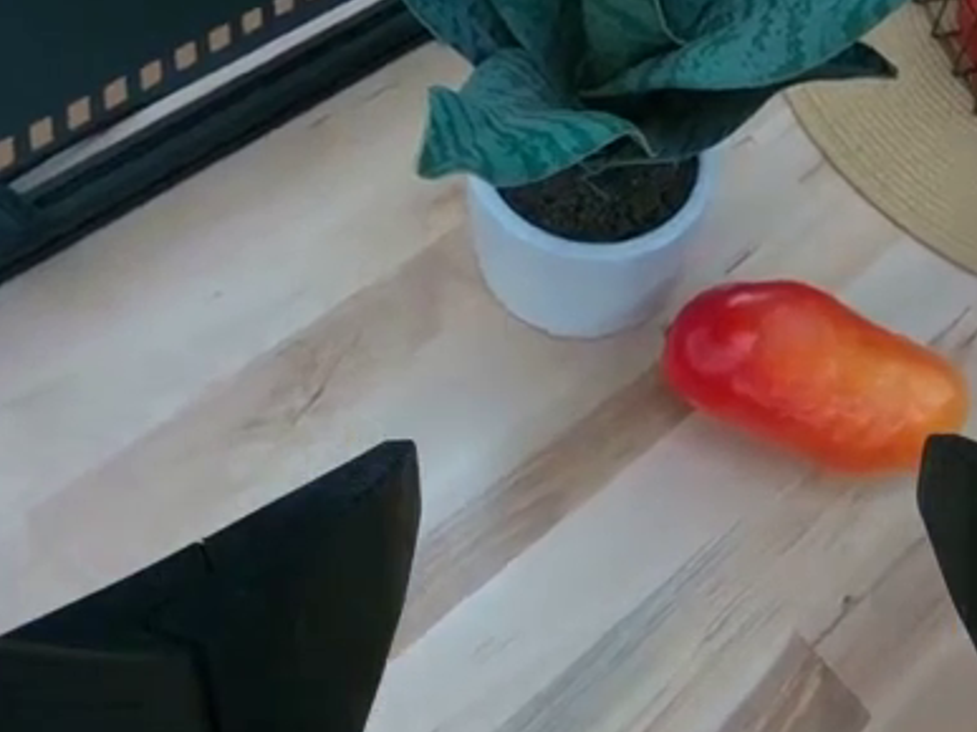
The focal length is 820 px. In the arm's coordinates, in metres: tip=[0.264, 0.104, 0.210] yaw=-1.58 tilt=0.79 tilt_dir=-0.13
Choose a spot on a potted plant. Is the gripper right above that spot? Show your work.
Potted plant: pixel (584, 11)
Going straight down, the gripper lands at: (559, 628)
Gap right in the image ≈ -0.006 m (as if seen from straight overhead; perspective puts the point's pixel right of the landing spot)
Gap up in the image ≈ 0.146 m
Image right, in the arm's axes = (cos(yaw), sin(yaw)) = (cos(-1.58), sin(-1.58)) = (-0.009, -1.000)
Image up, in the arm's axes = (-sin(yaw), cos(yaw)) = (1.000, -0.009)
Move = gap right · image right + gap up · image up = -0.006 · (-0.009, -1.000) + 0.146 · (1.000, -0.009) = (0.146, 0.005) m
New position = tip + move = (0.264, 0.104) + (0.146, 0.005) = (0.410, 0.109) m
Length of the move = √(0.146² + 0.005²) = 0.146 m
Lined up (within 0.02 m)? 0.146 ≥ 0.02, so no
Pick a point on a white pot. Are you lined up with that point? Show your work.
White pot: pixel (584, 289)
Going straight down, the gripper lands at: (559, 628)
Gap right in the image ≈ 0.004 m
Gap up in the image ≈ 0.119 m
Image right, in the arm's axes = (cos(yaw), sin(yaw)) = (cos(-1.58), sin(-1.58)) = (-0.009, -1.000)
Image up, in the arm's axes = (-sin(yaw), cos(yaw)) = (1.000, -0.009)
Move = gap right · image right + gap up · image up = 0.004 · (-0.009, -1.000) + 0.119 · (1.000, -0.009) = (0.119, -0.005) m
New position = tip + move = (0.264, 0.104) + (0.119, -0.005) = (0.383, 0.099) m
Length of the move = √(0.119² + (-0.005)²) = 0.119 m
Lined up (within 0.02 m)? 0.119 ≥ 0.02, so no
